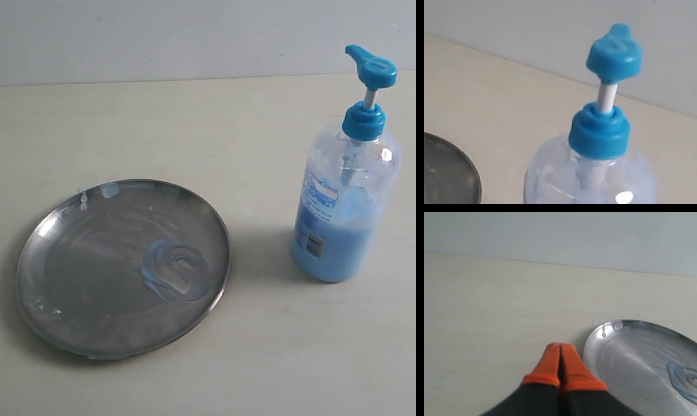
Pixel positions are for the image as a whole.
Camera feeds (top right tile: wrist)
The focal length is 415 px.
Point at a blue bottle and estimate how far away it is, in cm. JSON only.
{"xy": [589, 201], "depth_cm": 25.4}
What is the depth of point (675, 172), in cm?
55.7
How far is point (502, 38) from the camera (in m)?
0.801
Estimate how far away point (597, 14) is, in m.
0.671
